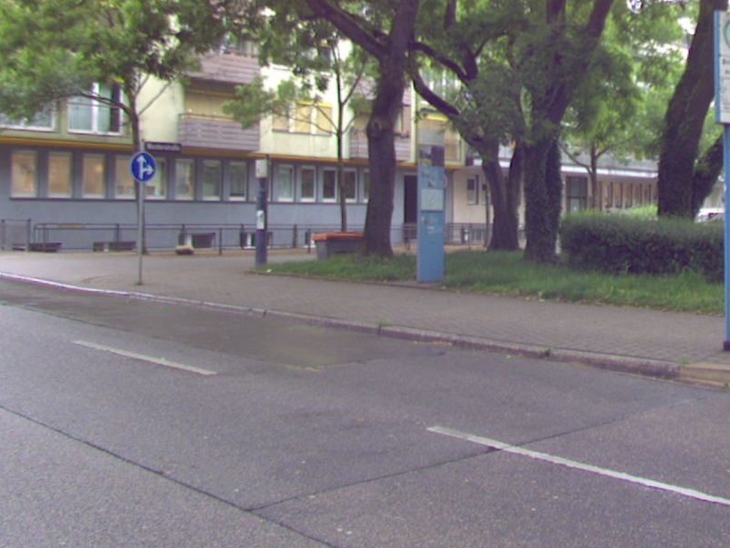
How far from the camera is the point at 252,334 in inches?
471

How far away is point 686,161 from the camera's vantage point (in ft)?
66.7

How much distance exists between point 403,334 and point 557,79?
862 cm

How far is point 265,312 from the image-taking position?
14.1 metres

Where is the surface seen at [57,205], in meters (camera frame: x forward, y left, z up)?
(37.27, 11.56, 2.68)

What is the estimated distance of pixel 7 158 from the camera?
3593 cm

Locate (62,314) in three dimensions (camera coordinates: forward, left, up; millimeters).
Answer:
(14327, 4309, -528)

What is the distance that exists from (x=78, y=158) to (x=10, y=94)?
11.3 metres

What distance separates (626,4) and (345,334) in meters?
14.6

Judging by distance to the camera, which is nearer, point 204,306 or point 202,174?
point 204,306

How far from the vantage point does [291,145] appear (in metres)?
42.9

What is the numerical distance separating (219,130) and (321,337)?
1139 inches

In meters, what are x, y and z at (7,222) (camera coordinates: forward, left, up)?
(36.19, 12.89, 1.99)

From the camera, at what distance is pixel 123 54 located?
25.3m

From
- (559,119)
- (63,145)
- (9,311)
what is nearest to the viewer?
(9,311)

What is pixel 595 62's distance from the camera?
17.3m

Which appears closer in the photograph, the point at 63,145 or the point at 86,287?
the point at 86,287

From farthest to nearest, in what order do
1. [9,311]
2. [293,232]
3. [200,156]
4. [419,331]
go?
[293,232] → [200,156] → [9,311] → [419,331]

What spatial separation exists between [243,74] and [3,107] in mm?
14639

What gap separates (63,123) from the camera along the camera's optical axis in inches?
1415

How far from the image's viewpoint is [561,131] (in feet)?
65.0

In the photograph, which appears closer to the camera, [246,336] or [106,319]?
[246,336]

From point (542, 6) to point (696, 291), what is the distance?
12.0m
